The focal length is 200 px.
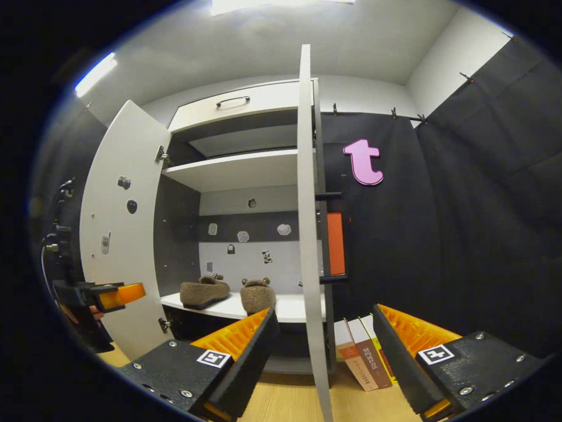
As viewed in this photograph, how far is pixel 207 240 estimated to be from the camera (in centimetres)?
77.3

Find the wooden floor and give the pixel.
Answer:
[296,409]

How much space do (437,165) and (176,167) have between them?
106.1 cm

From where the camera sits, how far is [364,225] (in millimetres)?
773

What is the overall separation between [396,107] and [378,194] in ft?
3.507

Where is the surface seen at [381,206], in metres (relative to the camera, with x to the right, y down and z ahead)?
(0.426, -0.026, 0.767)

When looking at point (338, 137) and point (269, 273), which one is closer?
point (269, 273)

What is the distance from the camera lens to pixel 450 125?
0.558 meters

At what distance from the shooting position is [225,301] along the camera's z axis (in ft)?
1.816

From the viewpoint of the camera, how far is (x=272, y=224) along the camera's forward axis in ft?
2.439

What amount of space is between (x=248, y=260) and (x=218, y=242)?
0.472 feet

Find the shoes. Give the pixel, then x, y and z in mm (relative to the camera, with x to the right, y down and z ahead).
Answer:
(204, 292), at (-228, 254, 493)

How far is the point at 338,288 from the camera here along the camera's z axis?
74.9 cm

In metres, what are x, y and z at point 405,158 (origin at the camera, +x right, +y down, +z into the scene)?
(0.577, -0.290, 0.774)

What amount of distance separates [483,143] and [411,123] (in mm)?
486

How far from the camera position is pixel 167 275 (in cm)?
56.2

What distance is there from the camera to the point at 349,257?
0.770m

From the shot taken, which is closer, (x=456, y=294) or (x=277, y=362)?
(x=277, y=362)

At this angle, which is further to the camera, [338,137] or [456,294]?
[338,137]
